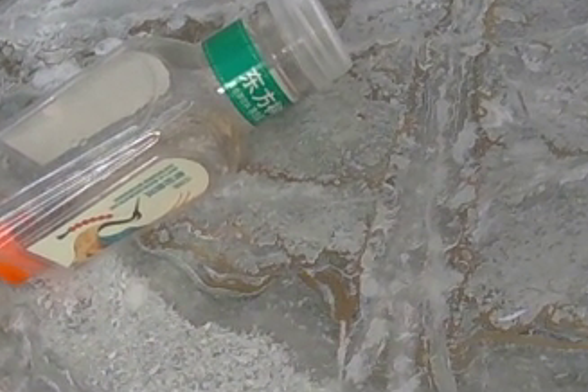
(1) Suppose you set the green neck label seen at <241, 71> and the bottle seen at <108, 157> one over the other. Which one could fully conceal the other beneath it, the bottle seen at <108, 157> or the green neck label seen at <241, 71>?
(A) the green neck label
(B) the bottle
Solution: B
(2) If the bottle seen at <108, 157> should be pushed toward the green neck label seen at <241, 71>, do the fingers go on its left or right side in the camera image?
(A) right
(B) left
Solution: B
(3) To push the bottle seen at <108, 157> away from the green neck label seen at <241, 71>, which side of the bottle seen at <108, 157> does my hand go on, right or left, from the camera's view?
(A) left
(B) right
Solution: B
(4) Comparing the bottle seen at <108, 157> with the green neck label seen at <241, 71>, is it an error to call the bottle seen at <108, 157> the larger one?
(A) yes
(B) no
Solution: B
